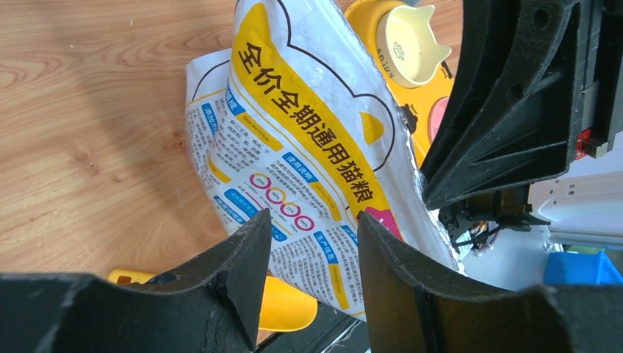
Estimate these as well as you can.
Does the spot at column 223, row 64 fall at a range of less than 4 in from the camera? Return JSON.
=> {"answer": false}
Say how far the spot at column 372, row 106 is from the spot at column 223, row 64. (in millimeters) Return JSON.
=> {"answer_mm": 116}
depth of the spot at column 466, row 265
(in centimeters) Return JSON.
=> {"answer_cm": 64.2}
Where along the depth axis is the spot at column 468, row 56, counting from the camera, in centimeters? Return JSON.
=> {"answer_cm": 17.5}
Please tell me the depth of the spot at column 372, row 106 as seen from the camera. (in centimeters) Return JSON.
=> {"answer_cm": 19.6}
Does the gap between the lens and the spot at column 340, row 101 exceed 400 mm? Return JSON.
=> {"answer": false}
